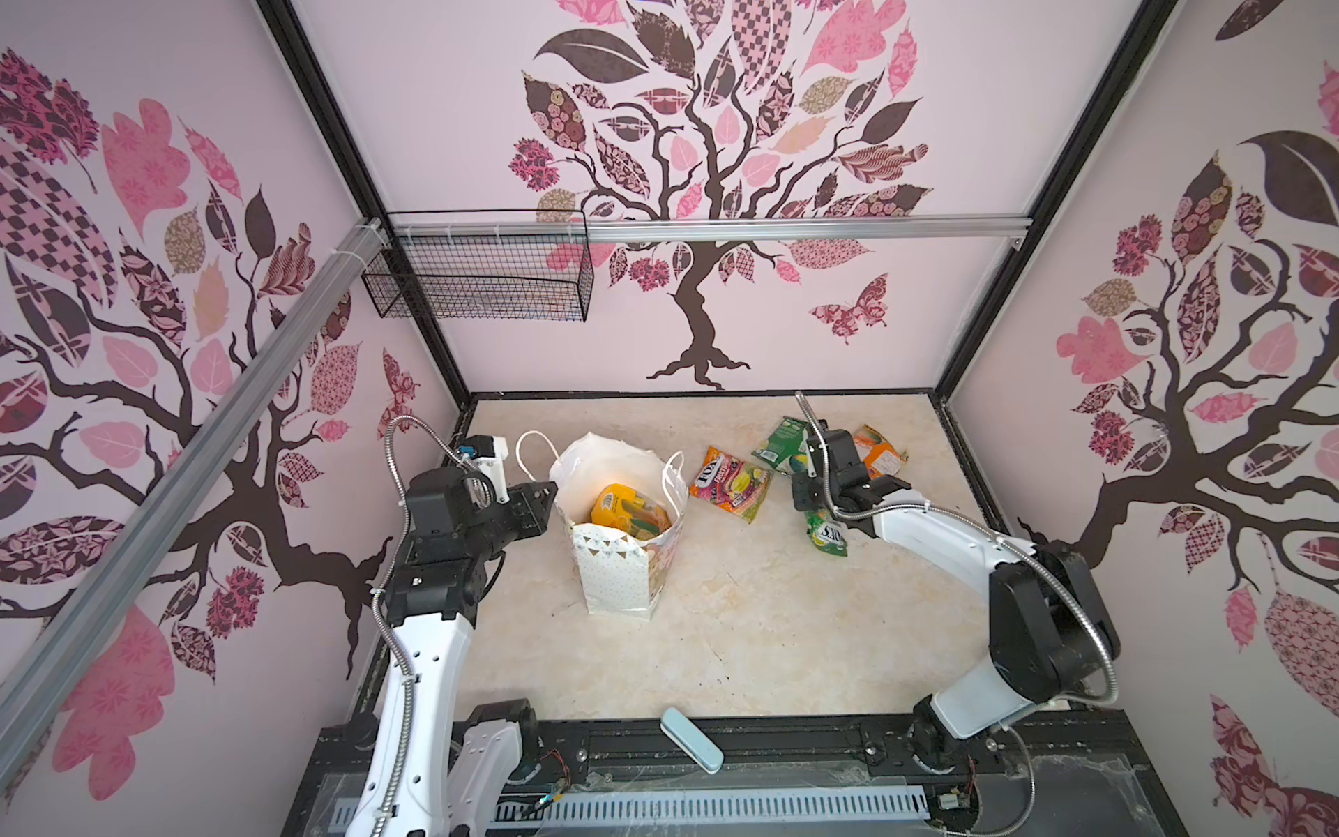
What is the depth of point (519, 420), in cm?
118.7
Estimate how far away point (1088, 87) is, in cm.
79.7
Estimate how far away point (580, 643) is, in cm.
86.6
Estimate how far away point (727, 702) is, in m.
0.804
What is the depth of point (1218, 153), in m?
0.642
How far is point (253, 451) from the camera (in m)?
0.663
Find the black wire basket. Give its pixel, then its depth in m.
(540, 260), 0.956 m
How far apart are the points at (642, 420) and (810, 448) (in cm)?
53.3
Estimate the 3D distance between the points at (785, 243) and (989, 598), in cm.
74.9
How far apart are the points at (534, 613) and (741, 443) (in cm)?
55.0
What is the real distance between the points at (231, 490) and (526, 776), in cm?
54.5
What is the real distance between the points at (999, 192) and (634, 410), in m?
0.848
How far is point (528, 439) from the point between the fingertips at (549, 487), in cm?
8.9
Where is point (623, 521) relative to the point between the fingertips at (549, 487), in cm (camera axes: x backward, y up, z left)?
-12.0, -6.9, -9.6
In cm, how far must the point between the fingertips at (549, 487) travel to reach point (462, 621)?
27.5
